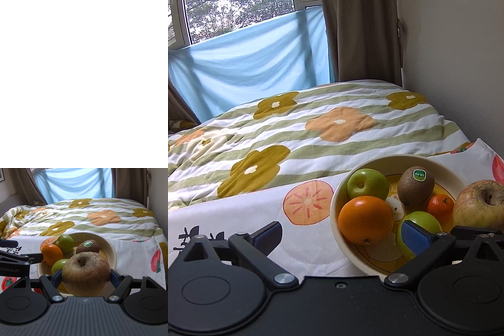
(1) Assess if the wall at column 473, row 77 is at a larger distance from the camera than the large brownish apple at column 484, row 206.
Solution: yes
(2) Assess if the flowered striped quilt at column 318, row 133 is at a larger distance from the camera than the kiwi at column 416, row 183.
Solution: yes
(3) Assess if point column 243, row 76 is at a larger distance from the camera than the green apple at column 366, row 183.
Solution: yes
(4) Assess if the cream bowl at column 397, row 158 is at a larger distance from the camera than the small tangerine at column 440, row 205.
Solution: yes
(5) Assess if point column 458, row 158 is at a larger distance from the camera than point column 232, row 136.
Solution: no
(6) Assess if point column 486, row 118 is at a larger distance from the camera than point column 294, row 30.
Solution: no
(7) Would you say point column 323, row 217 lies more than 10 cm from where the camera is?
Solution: yes
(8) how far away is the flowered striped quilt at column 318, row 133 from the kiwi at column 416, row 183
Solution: 56.9 cm
